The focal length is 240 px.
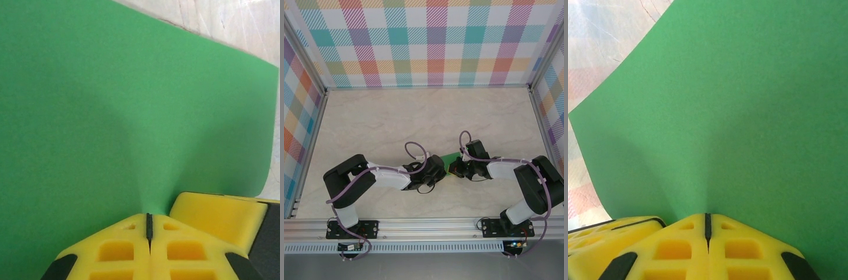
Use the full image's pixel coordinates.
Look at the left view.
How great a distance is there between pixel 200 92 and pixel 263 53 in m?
0.074

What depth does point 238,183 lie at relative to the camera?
15.9cm

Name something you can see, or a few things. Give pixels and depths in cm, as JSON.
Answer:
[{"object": "sheet", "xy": [80, 115], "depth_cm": 8.3}]

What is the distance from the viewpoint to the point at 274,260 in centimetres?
8.2

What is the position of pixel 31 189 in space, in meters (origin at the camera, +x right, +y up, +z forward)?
(-0.035, -0.016, 0.076)

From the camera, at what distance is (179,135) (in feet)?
0.375

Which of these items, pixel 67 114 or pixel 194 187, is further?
pixel 194 187

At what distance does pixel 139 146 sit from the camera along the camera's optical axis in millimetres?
100

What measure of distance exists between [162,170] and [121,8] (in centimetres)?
7.0

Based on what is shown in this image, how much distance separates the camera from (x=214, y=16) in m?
0.119

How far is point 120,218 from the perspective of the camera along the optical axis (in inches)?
3.93

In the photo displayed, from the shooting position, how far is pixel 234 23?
13.1 cm

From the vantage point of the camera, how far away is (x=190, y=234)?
2.85 inches

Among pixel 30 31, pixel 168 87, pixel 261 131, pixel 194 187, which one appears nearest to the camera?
pixel 30 31

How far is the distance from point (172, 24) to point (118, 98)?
0.143 feet

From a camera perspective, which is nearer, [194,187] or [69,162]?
[69,162]

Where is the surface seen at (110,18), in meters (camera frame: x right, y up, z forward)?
(-0.010, 0.043, 0.084)

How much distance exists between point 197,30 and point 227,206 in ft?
0.272
